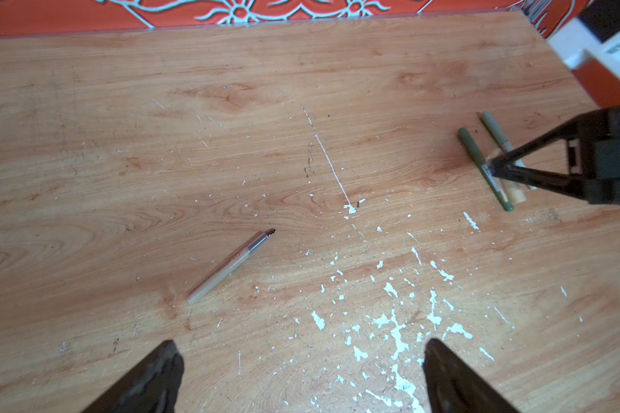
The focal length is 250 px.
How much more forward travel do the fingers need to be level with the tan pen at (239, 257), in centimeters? 17.4 cm forward.
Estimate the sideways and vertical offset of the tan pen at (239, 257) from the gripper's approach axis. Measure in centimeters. You'd move 6.7 cm left and 8.9 cm down.
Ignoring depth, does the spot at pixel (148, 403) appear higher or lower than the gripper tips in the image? The spot at pixel (148, 403) is lower in the image.
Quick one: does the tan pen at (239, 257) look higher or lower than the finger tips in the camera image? In the camera image, the tan pen at (239, 257) appears higher than the finger tips.
